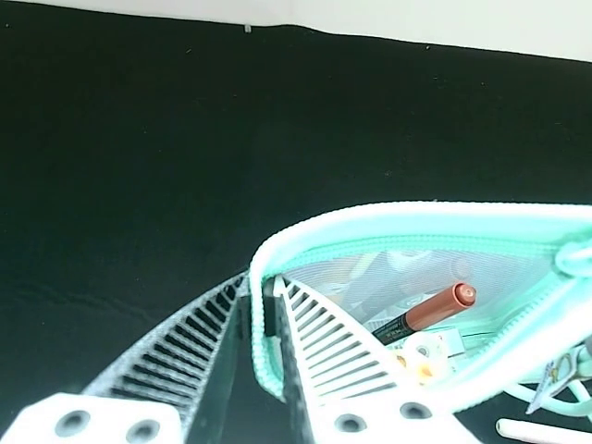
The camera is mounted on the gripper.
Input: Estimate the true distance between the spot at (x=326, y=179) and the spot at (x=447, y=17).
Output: around 156 millimeters
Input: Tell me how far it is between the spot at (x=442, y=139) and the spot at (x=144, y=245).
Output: around 222 millimeters
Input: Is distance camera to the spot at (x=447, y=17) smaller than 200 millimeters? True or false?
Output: false
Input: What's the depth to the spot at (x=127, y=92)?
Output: around 299 millimeters
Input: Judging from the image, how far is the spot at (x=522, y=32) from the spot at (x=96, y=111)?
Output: around 318 millimeters
